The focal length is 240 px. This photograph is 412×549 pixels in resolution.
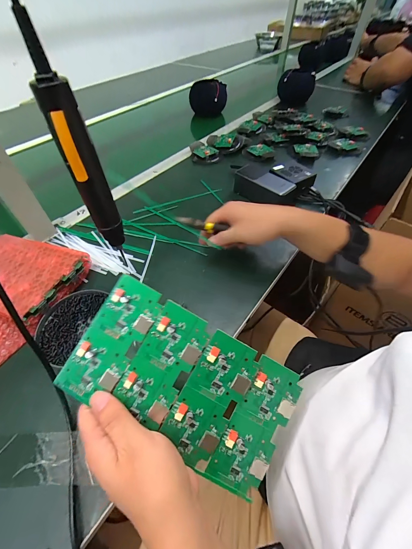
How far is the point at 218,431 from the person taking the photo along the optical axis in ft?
0.755

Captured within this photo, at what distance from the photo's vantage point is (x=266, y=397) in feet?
0.797

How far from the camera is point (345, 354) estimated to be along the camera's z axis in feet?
1.588

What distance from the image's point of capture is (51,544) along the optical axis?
0.734 ft

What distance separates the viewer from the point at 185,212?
0.525m

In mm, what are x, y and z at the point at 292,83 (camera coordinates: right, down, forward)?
(318, -704, 867)

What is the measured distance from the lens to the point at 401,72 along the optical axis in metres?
0.898

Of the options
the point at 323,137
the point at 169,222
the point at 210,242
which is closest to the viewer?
the point at 210,242

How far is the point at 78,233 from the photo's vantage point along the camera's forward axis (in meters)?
0.475

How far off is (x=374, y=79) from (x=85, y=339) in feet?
4.350

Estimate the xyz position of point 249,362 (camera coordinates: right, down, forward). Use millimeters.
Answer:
(41, 83, 233)

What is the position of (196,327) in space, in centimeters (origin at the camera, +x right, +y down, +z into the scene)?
(-1.0, 5.1, 23.5)

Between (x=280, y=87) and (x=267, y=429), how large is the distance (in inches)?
41.69

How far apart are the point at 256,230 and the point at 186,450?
27.8 cm

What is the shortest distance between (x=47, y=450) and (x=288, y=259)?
0.417 m

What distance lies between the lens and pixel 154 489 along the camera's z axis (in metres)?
0.180

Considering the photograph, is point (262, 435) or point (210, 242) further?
point (210, 242)

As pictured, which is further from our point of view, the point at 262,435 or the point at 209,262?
the point at 209,262

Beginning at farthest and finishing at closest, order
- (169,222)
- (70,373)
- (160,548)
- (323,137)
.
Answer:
1. (323,137)
2. (169,222)
3. (70,373)
4. (160,548)

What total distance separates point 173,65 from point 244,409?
6.054 ft

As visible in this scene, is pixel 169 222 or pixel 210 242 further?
pixel 169 222

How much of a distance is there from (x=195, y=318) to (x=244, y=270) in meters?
0.223

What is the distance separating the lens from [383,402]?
0.826 feet
